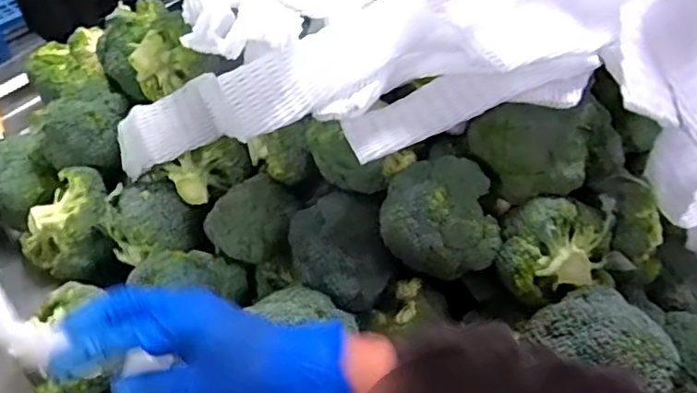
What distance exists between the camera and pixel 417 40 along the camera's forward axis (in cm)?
51.6

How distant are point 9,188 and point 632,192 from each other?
733 millimetres

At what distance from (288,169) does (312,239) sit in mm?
112

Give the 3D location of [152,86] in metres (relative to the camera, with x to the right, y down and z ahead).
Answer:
(-0.233, -0.131, 0.711)

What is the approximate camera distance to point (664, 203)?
0.63 metres

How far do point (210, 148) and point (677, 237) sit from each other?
0.54 metres

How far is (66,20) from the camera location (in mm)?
1260

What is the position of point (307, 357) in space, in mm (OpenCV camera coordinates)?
(-26, 102, 376)

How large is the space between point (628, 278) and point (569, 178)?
0.525 ft

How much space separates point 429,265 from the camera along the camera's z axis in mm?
580

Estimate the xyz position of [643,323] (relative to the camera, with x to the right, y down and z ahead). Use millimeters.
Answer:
(267, 115, 539)

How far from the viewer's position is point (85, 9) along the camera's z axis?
1163mm

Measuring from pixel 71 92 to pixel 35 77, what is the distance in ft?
0.74

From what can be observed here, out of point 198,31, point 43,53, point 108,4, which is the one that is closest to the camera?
point 198,31

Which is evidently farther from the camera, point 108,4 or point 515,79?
point 108,4

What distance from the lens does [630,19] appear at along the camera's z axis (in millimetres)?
526

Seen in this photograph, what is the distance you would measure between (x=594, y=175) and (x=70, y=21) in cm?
109.4

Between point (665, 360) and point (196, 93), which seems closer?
point (665, 360)

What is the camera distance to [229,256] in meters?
0.67

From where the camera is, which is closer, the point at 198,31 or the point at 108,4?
the point at 198,31

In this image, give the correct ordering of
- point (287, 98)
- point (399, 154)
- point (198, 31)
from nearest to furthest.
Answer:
point (198, 31) → point (287, 98) → point (399, 154)

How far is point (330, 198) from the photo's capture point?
0.65 m

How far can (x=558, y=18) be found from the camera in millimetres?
552
